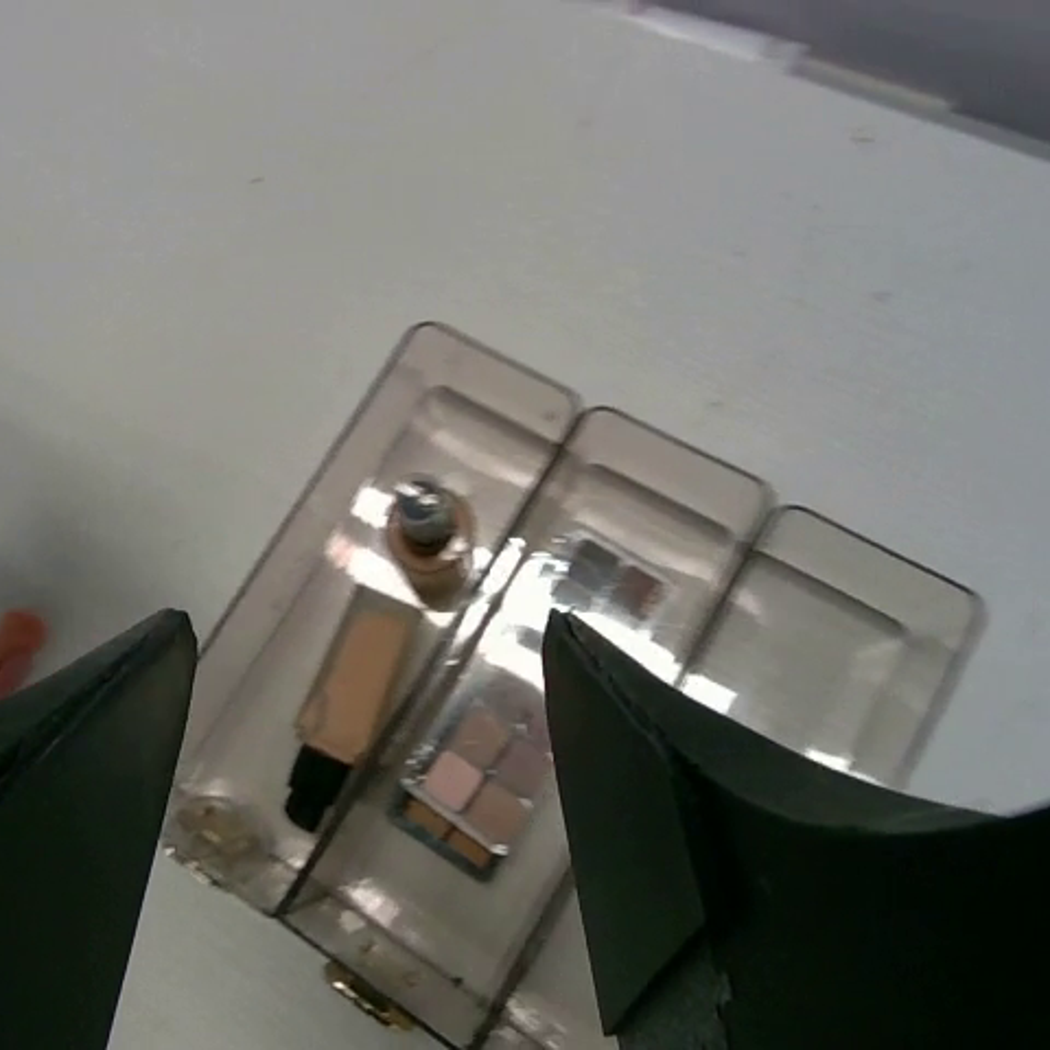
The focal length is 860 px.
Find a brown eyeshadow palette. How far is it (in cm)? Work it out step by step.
Position in the image: (473, 786)
Edges: (435, 735), (535, 803)
Apparent size = √((535 − 435)² + (803 − 735)²) = 121 px
True size ≈ 4.7 cm
Distance from the camera = focal length × true size / apparent size = 860 × 4.7 / 121 = 33.4 cm
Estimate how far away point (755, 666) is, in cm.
35.7
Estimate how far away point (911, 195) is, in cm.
40.2
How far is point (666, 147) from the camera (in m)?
0.427
